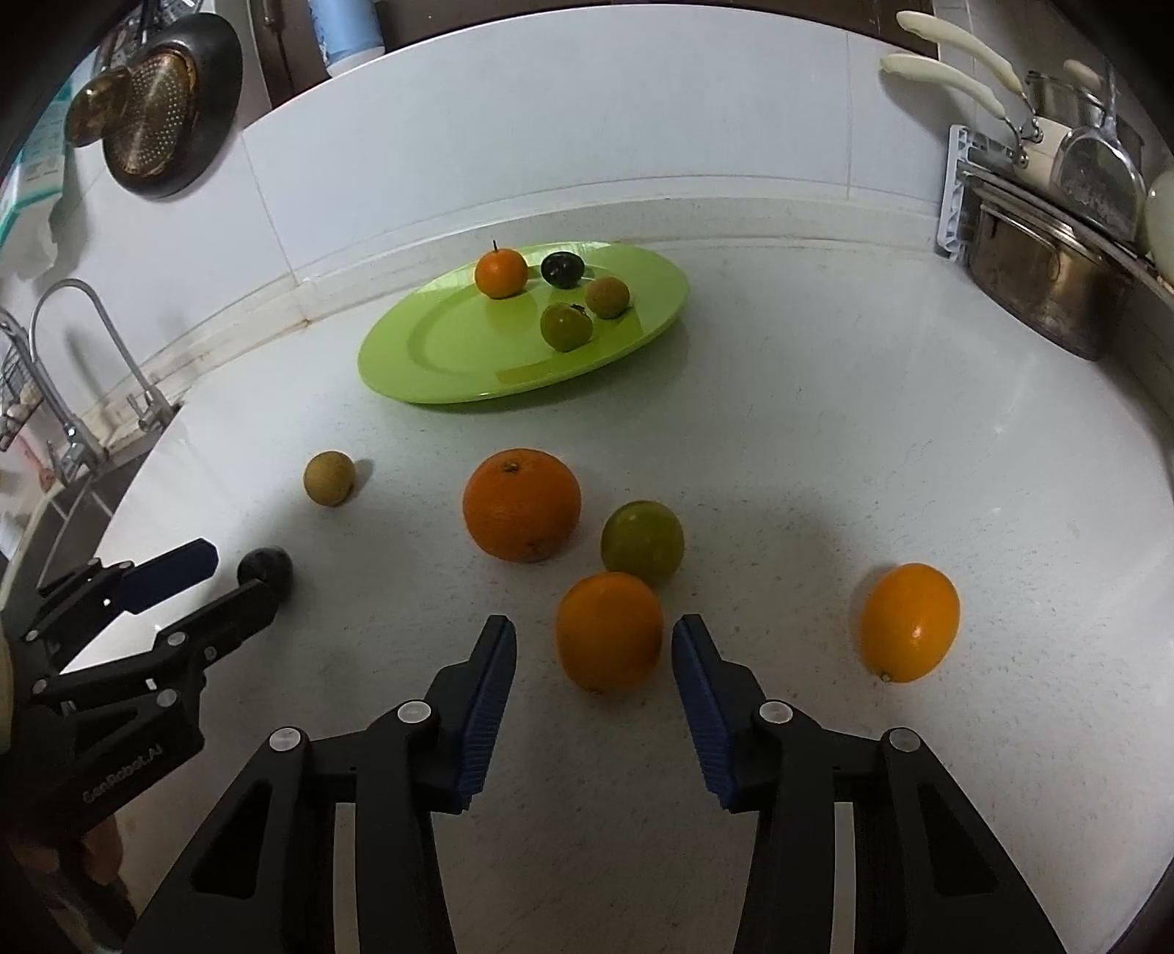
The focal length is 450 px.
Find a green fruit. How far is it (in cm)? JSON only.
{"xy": [643, 541], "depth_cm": 13.3}
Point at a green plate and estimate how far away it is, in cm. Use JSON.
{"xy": [441, 353], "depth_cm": 26.1}
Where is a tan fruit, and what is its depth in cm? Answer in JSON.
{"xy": [329, 478], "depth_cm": 18.3}
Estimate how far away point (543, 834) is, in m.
0.100
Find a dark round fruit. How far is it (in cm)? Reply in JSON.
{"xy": [266, 567], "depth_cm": 14.9}
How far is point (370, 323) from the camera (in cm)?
33.7
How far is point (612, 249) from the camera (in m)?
0.307
